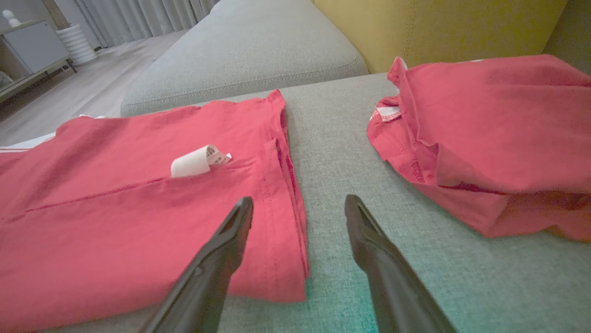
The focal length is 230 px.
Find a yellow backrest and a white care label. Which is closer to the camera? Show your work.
Yellow backrest: at (438, 27), depth ≈ 36.5 cm
White care label: at (198, 161), depth ≈ 15.3 cm
Depths: 15.3 < 36.5
Answer: white care label
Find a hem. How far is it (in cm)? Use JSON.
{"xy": [290, 183], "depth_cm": 14.9}
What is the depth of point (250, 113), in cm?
24.4
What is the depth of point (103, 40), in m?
2.843
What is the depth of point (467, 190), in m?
0.119
